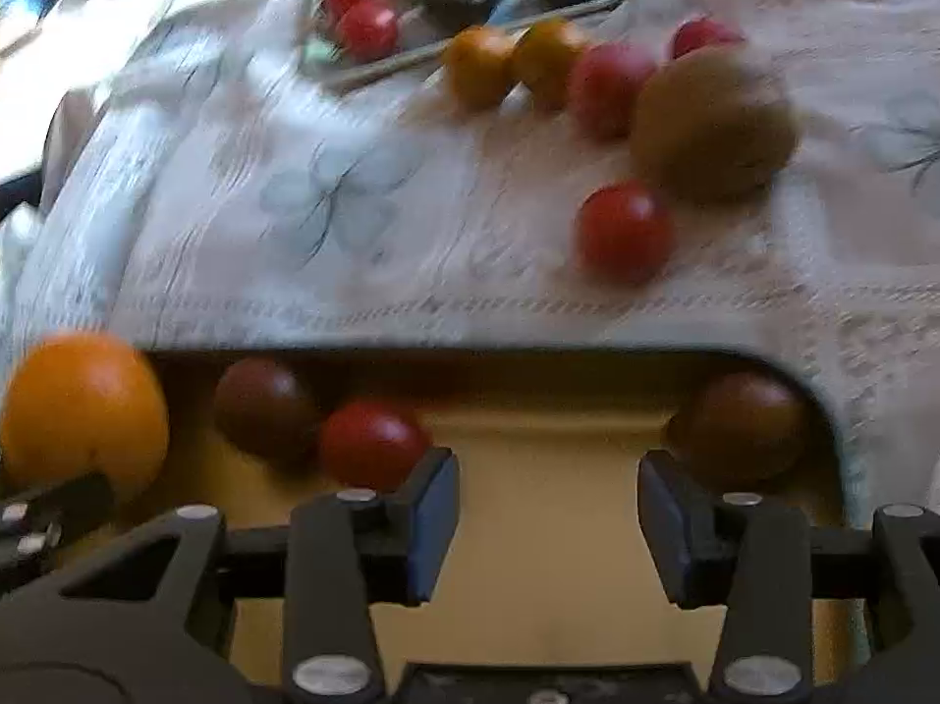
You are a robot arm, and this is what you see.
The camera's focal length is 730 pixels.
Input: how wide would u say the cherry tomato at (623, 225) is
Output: 1.3 inches
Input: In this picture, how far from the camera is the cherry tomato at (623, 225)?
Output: 9.6 inches
